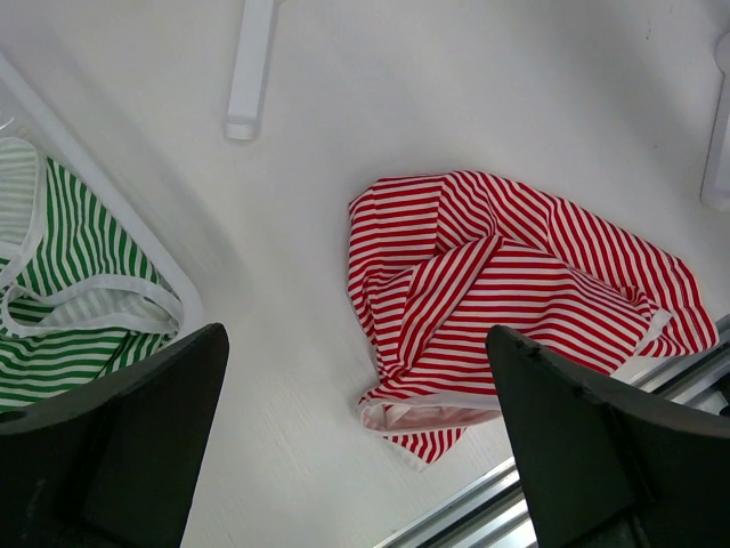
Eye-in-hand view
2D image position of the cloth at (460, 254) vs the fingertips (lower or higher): higher
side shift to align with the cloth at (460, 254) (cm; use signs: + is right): 8.4
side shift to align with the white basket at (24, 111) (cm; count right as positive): -27.0
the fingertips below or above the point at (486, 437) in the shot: above
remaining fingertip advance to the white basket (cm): 24.1
